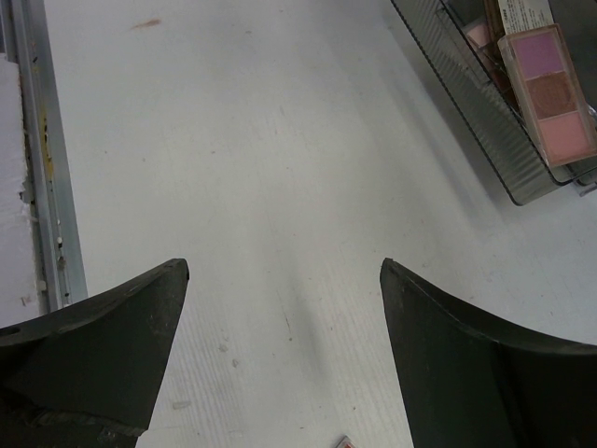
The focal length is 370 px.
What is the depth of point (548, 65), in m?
0.272
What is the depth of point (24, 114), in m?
0.357
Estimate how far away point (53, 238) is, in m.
0.323
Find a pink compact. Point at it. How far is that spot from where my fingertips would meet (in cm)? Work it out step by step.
Where the fingertips would meet: at (283, 270), depth ≈ 14.9 cm
Pink compact: at (535, 55), depth ≈ 27.4 cm
Forward = object depth - fingertip depth = 27.4 - 14.9 = 12.5 cm
Right of the fingertips ≈ 18.6 cm
Down from the fingertips ≈ -14.8 cm
Distance = √(forward² + right² + down²) = √(12.5² + 18.6² + (-14.8)²) = 26.9 cm
